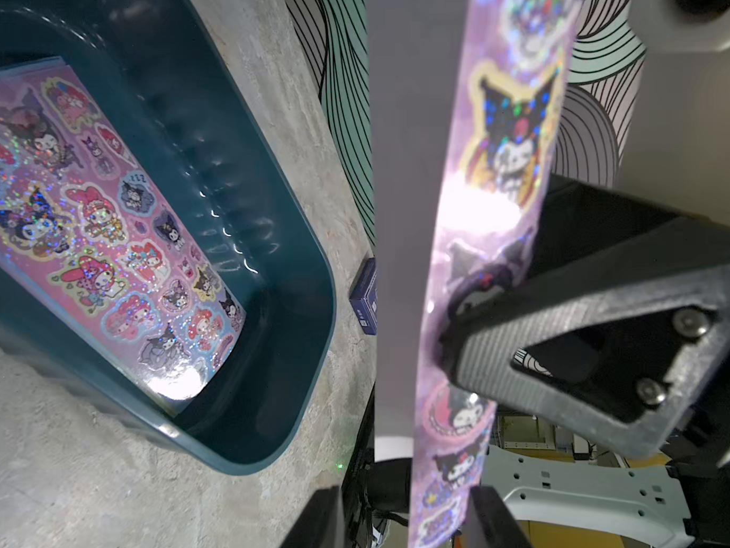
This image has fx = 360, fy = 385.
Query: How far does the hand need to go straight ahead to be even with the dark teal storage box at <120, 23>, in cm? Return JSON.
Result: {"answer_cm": 17}
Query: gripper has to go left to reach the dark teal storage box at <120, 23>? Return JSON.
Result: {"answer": true}
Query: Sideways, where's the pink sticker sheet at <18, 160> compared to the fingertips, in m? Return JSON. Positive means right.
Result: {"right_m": -0.17}
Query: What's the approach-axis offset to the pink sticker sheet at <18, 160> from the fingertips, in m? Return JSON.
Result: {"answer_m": 0.10}
